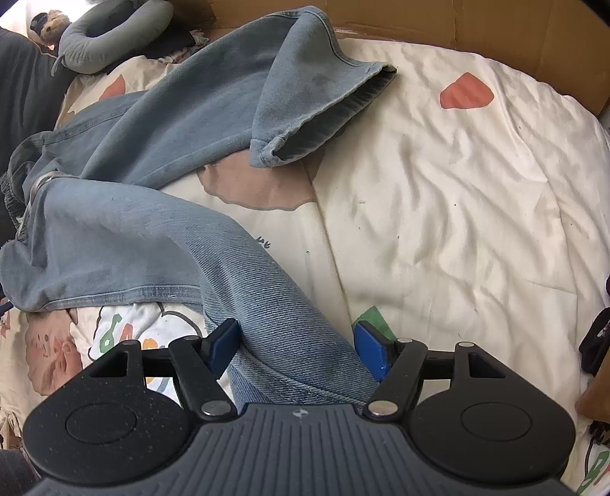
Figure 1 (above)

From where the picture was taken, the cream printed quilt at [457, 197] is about 202 mm away.
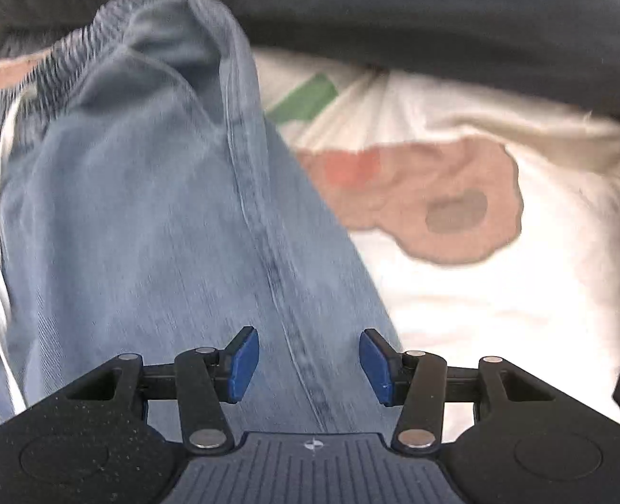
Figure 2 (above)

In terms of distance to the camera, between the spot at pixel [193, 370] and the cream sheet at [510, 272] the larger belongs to the cream sheet at [510, 272].
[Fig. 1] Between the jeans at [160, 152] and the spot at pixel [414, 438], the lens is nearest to the spot at pixel [414, 438].
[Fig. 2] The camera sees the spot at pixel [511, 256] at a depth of 162 mm.
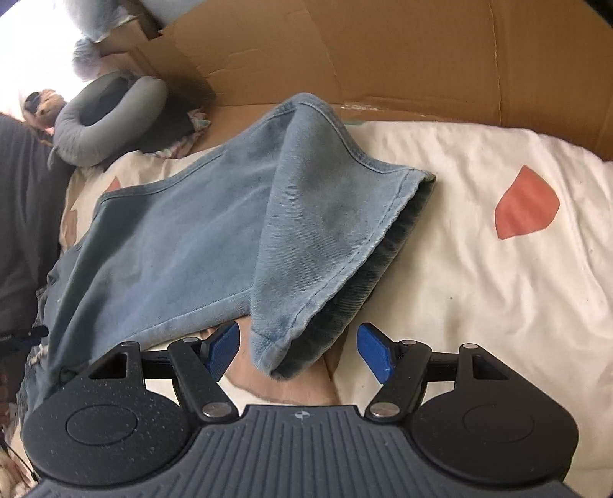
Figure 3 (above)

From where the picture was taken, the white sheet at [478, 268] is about 176 mm away.
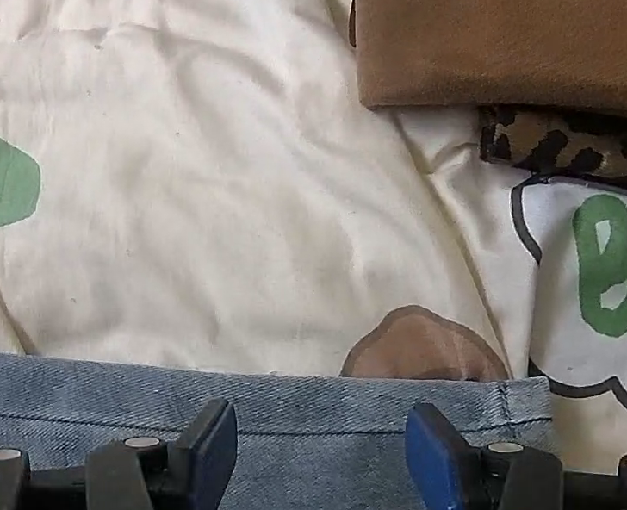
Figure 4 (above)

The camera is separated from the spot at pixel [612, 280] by 209 mm.
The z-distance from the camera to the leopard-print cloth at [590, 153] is 203 mm.
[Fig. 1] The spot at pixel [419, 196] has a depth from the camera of 211 mm.
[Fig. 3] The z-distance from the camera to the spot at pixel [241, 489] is 34 mm.
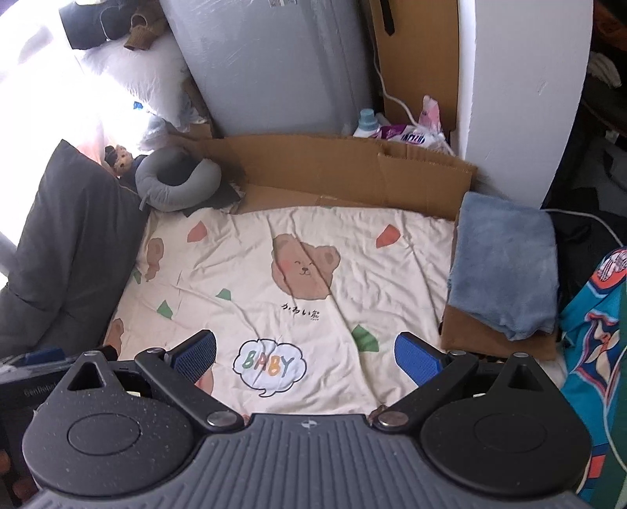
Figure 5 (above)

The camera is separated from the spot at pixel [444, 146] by 595 mm.
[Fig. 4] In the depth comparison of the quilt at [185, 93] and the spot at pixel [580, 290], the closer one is the spot at pixel [580, 290].
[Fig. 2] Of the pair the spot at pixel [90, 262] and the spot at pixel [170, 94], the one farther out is the spot at pixel [170, 94].
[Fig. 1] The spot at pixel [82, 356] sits 248 mm from the camera.
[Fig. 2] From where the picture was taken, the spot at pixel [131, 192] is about 150 mm away.
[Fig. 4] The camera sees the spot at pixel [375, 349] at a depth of 209 mm.
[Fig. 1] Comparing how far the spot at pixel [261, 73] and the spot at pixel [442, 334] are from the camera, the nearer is the spot at pixel [442, 334].
